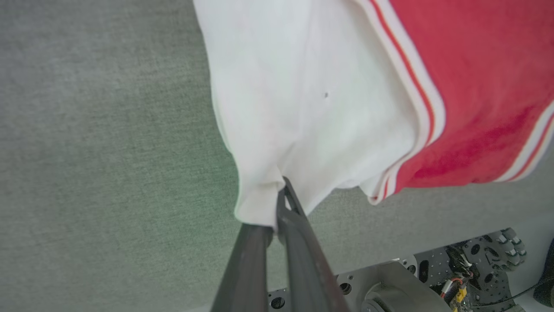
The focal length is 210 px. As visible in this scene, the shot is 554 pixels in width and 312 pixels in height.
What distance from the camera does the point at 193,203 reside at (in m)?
0.13

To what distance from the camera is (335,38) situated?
100mm

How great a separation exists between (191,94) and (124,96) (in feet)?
0.11

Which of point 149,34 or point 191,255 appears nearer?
point 149,34

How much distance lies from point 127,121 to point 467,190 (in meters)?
0.22

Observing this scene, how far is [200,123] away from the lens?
0.12 metres

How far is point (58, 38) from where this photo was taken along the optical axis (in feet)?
0.32

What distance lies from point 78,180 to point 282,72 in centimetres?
12.7

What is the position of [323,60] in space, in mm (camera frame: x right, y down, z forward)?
(22, -43, 101)

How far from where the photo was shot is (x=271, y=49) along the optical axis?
9.6 cm

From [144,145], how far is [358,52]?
0.397 ft

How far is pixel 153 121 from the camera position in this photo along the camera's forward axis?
0.368 ft

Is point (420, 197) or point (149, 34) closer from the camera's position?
point (149, 34)

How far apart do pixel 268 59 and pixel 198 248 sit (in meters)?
0.12

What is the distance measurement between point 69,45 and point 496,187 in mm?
282

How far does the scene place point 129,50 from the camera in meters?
0.10

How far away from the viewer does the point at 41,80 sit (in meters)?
0.10

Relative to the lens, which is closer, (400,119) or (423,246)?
(400,119)

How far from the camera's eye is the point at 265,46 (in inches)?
3.75

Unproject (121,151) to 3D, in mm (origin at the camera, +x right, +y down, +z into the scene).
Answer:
(-84, 1, 114)

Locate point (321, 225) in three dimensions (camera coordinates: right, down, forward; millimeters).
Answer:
(30, 51, 143)
